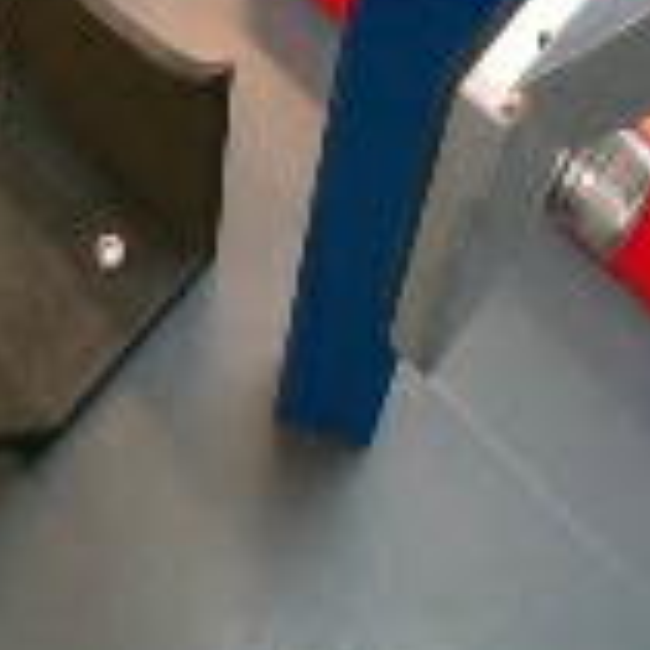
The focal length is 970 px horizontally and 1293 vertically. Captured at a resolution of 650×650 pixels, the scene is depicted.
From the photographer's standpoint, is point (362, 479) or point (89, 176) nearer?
point (362, 479)

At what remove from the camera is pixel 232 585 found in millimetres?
296

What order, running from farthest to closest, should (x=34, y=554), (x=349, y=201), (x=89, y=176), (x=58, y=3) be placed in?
(x=89, y=176), (x=58, y=3), (x=34, y=554), (x=349, y=201)

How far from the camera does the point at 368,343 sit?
28.2 centimetres

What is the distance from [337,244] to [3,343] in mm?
121

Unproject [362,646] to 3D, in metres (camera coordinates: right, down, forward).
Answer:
(0.010, 0.071, 0.296)

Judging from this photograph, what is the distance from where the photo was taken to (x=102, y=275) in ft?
1.06

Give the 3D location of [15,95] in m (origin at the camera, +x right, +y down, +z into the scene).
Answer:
(-0.116, -0.065, 0.348)

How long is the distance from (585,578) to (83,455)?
15.8 centimetres

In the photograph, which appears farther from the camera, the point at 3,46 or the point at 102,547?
the point at 3,46

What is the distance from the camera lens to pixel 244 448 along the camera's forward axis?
0.32 m

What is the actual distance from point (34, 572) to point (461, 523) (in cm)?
13.3

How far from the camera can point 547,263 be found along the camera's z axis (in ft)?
1.20

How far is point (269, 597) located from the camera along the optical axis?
0.974ft

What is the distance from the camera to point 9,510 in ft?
0.96

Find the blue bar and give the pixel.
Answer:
(399, 170)

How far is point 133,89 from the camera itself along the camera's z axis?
0.31 metres
